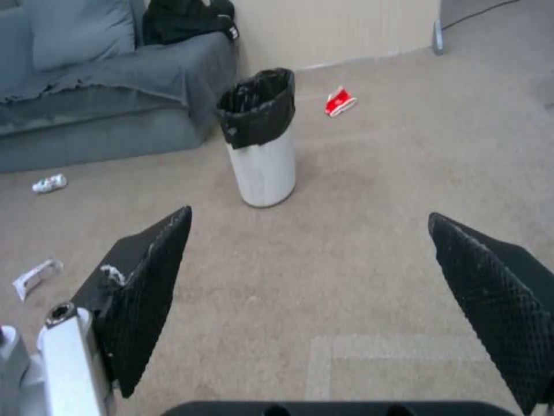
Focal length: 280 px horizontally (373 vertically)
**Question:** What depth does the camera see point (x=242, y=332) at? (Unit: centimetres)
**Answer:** 62.0 centimetres.

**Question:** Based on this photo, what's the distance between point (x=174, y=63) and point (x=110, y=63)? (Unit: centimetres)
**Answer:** 49.2 centimetres.

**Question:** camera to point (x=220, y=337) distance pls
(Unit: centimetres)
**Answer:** 61.9 centimetres.

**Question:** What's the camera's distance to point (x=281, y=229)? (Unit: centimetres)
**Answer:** 82.7 centimetres.

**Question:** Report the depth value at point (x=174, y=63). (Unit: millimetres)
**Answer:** 1191 millimetres.

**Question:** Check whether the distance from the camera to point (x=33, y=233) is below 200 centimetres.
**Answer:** Yes.

